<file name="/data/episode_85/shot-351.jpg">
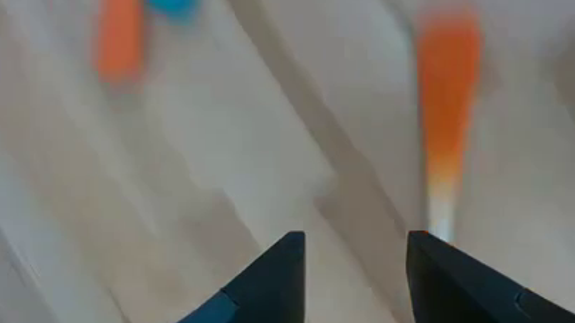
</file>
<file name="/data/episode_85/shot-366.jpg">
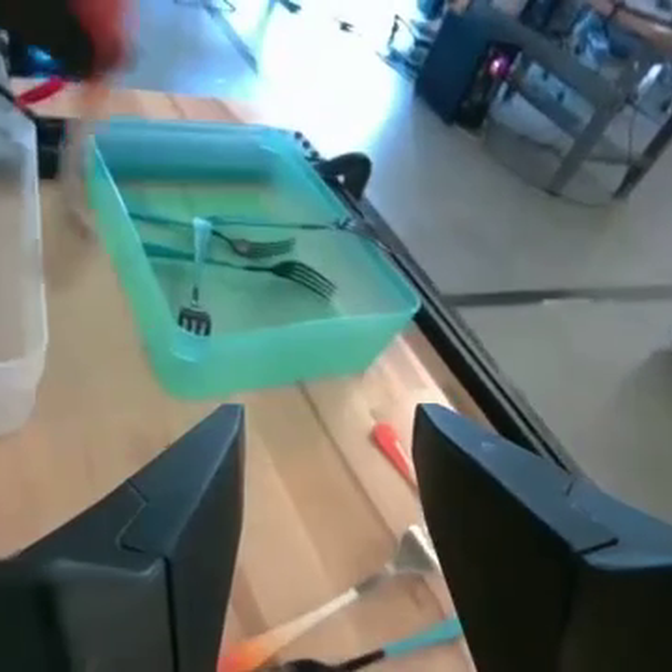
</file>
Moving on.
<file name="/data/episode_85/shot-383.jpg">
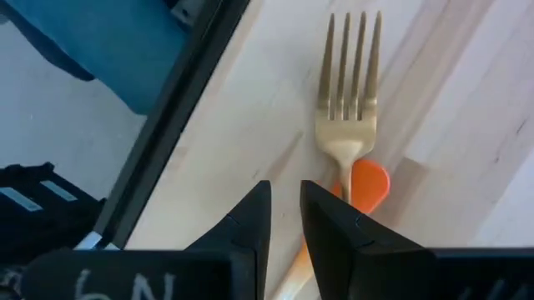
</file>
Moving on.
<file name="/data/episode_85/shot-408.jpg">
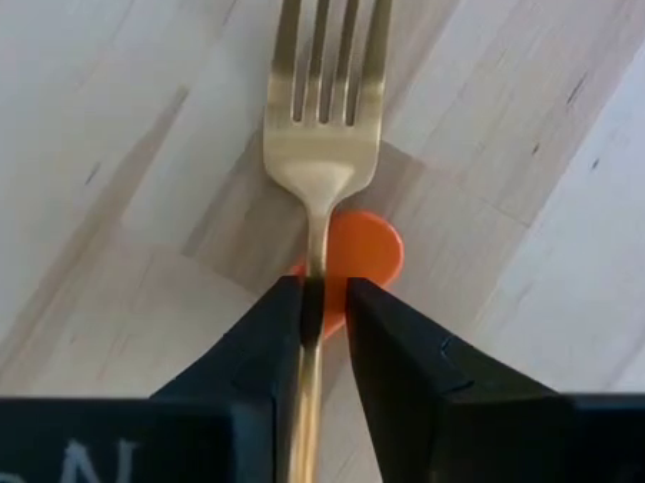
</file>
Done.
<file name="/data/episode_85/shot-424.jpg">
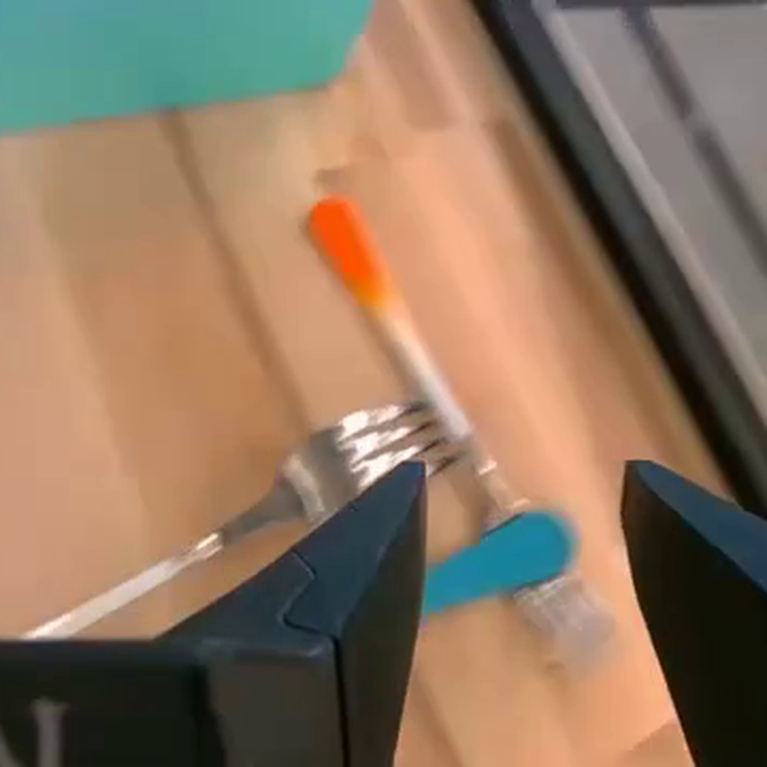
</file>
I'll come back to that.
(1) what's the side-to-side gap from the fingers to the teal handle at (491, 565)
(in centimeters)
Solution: 0.6 centimeters left
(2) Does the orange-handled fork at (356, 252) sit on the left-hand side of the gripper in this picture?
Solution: yes
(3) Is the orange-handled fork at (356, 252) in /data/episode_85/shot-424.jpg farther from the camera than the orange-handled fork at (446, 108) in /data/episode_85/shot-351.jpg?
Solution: yes
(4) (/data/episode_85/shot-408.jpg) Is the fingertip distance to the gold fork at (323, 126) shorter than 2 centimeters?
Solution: no
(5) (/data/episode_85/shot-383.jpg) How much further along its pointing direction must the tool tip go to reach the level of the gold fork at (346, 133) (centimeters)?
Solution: 2.1 centimeters
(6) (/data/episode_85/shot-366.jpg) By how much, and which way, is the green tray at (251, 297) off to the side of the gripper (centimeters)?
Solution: 3.9 centimeters left
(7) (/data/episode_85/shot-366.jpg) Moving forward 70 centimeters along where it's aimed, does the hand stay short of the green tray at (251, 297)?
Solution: no
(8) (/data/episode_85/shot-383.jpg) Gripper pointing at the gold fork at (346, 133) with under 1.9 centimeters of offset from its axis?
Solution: no
